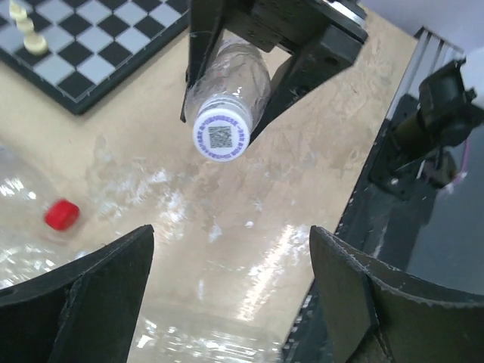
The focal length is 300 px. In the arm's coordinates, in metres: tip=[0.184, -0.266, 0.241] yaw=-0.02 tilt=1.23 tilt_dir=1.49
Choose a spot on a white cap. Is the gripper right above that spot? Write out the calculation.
White cap: pixel (222, 128)
Where the gripper would land: (204, 272)
Gap right in the picture ≈ -0.007 m, after correcting for the viewing angle (in raw pixels, the point is right of the landing spot)
Gap up in the picture ≈ 0.049 m
Picture right, in the arm's axes = (cos(yaw), sin(yaw)) = (cos(-0.02), sin(-0.02)) = (1.000, -0.020)
Picture up, in the arm's axes = (-sin(yaw), cos(yaw)) = (0.020, 1.000)
Move = gap right * picture right + gap up * picture up = -0.007 * (1.000, -0.020) + 0.049 * (0.020, 1.000) = (-0.006, 0.049) m
Goal = tip + move = (0.184, -0.266) + (-0.006, 0.049) = (0.178, -0.217) m
Length of the move = sqrt((-0.006)^2 + 0.049^2) = 0.049 m
Lined up (within 0.02 m)? 0.049 >= 0.02, so no
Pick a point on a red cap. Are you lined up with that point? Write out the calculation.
Red cap: pixel (63, 215)
Where the gripper would land: (204, 272)
Gap right in the picture ≈ -0.152 m
Gap up in the picture ≈ 0.051 m
Picture right, in the arm's axes = (cos(yaw), sin(yaw)) = (cos(-0.02), sin(-0.02)) = (1.000, -0.020)
Picture up, in the arm's axes = (-sin(yaw), cos(yaw)) = (0.020, 1.000)
Move = gap right * picture right + gap up * picture up = -0.152 * (1.000, -0.020) + 0.051 * (0.020, 1.000) = (-0.151, 0.054) m
Goal = tip + move = (0.184, -0.266) + (-0.151, 0.054) = (0.033, -0.212) m
Length of the move = sqrt((-0.151)^2 + 0.054^2) = 0.160 m
Lined up (within 0.02 m)? 0.160 >= 0.02, so no
